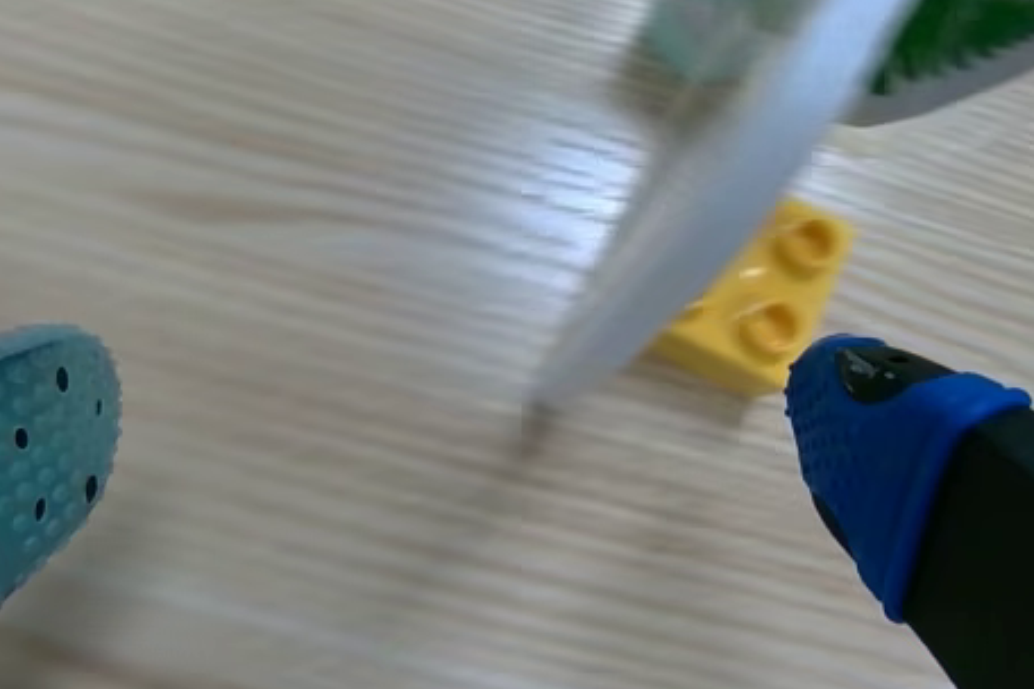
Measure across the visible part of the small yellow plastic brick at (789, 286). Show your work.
True size ≈ 3.8 cm
Opposite edges: (704, 379), (847, 224)
Apparent size = sqrt((847 - 704)^2 + (379 - 224)^2) = 211 px
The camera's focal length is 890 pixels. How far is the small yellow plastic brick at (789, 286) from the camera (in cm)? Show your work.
Depth = focal length * true size / apparent size = 890 * 3.8 / 211 = 16.0 cm
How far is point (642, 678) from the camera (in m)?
0.160
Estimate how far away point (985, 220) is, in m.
0.180
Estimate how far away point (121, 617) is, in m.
0.155
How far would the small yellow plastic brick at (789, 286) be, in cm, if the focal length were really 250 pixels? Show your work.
Depth = focal length * true size / apparent size = 250 * 3.8 / 211 = 4.5 cm
